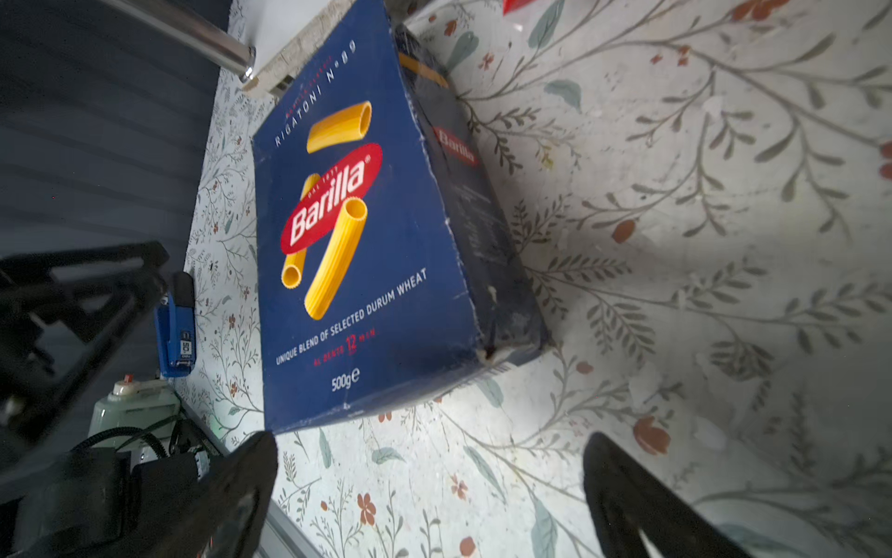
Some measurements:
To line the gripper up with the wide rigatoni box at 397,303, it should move 0.01m left and 0.02m up.
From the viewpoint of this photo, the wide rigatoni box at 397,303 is 0.12m away.
